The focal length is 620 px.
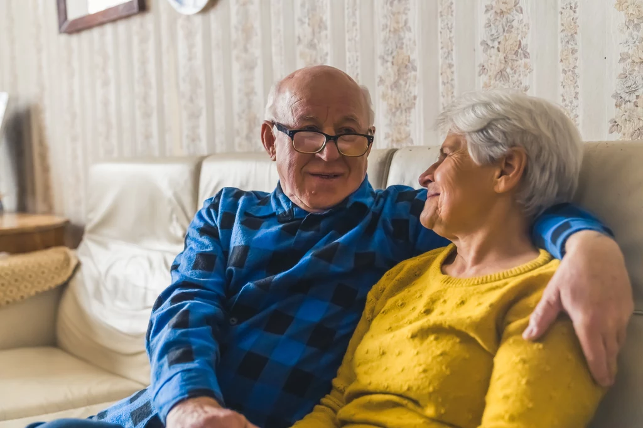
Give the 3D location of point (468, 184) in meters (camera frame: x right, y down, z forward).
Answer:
(0.25, -0.05, 1.04)

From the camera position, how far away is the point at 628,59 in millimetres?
1284

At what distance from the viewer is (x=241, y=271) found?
4.27 ft

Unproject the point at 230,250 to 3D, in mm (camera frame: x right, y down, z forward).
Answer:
(-197, 78, 1340)

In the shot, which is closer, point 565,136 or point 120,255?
point 565,136

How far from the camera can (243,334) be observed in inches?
48.7

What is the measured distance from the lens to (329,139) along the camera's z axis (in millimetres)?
1286

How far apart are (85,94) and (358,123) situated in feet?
7.13

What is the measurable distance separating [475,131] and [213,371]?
610 millimetres

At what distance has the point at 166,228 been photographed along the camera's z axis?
6.87 feet

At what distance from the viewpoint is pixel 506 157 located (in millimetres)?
1011

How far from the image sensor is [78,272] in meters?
2.39

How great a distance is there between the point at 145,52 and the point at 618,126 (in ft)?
6.56

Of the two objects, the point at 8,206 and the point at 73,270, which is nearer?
the point at 73,270

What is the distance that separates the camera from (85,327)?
86.6 inches

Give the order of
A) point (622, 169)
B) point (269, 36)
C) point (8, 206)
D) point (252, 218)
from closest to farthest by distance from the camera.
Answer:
point (622, 169)
point (252, 218)
point (269, 36)
point (8, 206)

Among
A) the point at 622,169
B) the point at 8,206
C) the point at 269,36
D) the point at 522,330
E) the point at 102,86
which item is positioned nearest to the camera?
the point at 522,330

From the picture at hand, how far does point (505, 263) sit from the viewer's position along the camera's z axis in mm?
998

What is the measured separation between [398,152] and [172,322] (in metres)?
0.67

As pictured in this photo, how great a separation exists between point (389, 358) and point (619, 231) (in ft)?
1.40

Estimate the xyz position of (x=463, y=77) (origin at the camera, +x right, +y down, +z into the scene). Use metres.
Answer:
(0.36, -0.35, 1.59)

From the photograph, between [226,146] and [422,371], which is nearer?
[422,371]

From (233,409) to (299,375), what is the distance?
143 mm
